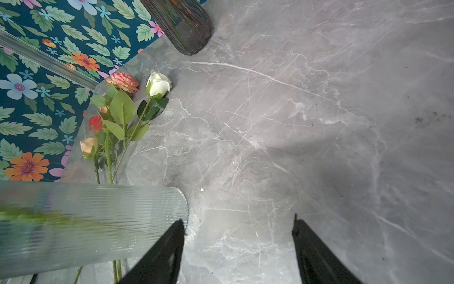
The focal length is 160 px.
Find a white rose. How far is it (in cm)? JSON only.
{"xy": [161, 84], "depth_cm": 34.8}
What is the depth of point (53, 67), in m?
0.640
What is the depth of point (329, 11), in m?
0.231
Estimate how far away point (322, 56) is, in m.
0.213
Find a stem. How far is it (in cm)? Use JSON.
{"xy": [147, 107], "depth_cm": 36.3}
